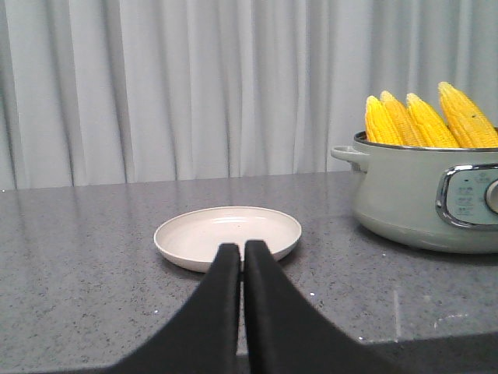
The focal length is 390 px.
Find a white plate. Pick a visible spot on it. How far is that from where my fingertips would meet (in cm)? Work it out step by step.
Where the fingertips would meet: pixel (241, 267), depth ≈ 12.0 cm
White plate: pixel (187, 239), depth ≈ 52.5 cm
Forward = object depth − fingertip depth = 52.5 − 12.0 = 40.5 cm
Right of the fingertips ≈ -7.1 cm
Down from the fingertips ≈ 6.4 cm
Straight-line distance = √(forward² + right² + down²) = √(40.5² + (-7.1)² + 6.4²) = 41.6 cm
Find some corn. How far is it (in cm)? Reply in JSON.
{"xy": [471, 128], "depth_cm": 55.4}
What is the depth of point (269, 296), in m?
0.085
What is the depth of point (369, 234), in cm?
54.4
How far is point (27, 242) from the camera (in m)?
0.578
